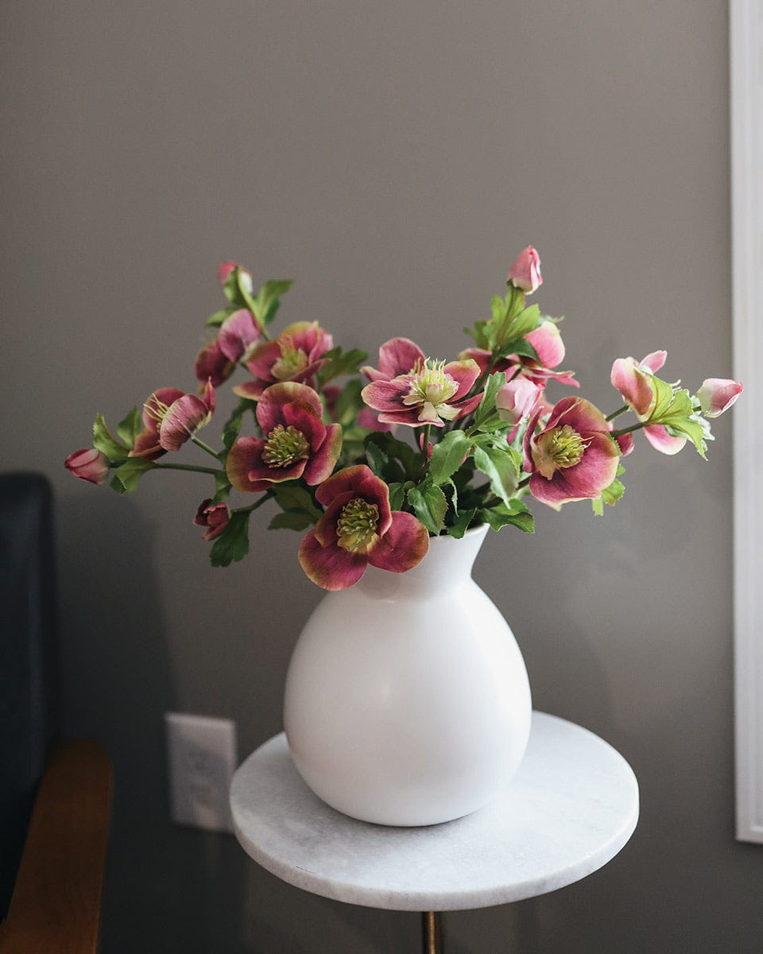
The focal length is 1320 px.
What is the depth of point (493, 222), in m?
1.159
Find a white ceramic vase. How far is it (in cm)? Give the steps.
Position in the image: (407, 692)
Edges: (376, 821), (447, 538)
Span in pixels = √((447 - 376)² + (821 - 538)²) = 292 px
Real span ≈ 20.9 cm
Distance = focal length · real span / span in pixels = 1320 · 20.9 / 292 = 94.5 cm
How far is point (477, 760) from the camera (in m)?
0.930
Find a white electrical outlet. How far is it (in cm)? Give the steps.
Position in the image: (200, 769)
Edges: (196, 715), (205, 827)
Span in pixels = √((205 - 196)² + (827 - 715)²) = 112 px
Real span ≈ 11.5 cm
Distance = focal length · real span / span in pixels = 1320 · 11.5 / 112 = 135.5 cm
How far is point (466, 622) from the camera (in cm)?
95.5
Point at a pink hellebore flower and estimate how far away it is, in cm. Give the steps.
Position in the image: (359, 531)
Edges: (300, 559), (411, 513)
Span in pixels = √((411 - 300)² + (559 - 513)²) = 120 px
Real span ≈ 8.2 cm
Distance = focal length · real span / span in pixels = 1320 · 8.2 / 120 = 90.2 cm
